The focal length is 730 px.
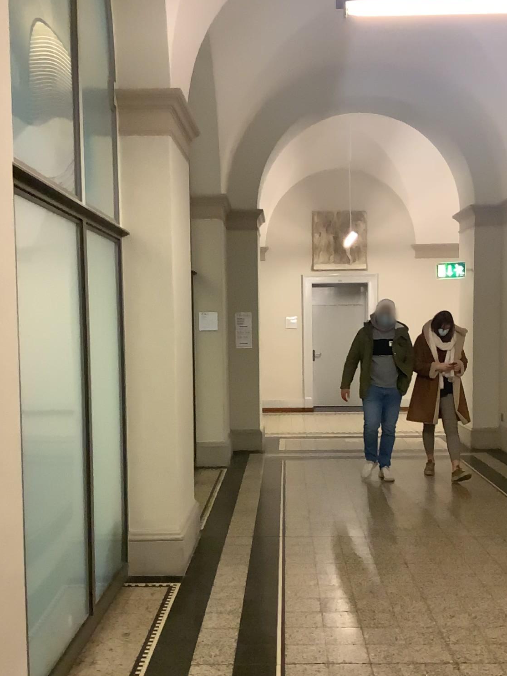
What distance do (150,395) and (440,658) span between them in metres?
2.31

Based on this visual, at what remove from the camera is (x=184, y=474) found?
16.3 feet

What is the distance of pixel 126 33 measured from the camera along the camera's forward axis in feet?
14.8

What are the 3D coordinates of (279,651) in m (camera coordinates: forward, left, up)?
(3.44, -0.13, -1.51)

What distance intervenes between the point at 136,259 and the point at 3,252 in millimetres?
2859

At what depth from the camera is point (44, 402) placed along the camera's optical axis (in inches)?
122

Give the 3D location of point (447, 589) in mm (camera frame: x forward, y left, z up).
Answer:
(4171, -1137, -1482)

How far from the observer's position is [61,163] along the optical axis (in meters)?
3.26

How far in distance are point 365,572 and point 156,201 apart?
2702 millimetres

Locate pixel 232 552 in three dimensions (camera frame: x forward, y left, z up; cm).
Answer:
(494, 15, -147)

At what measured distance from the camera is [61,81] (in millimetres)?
3364

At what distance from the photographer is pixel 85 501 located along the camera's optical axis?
3.69m

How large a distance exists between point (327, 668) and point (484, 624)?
0.97 metres

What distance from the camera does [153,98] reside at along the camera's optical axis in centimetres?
467

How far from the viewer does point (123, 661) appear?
336 cm

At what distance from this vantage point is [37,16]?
10.1ft
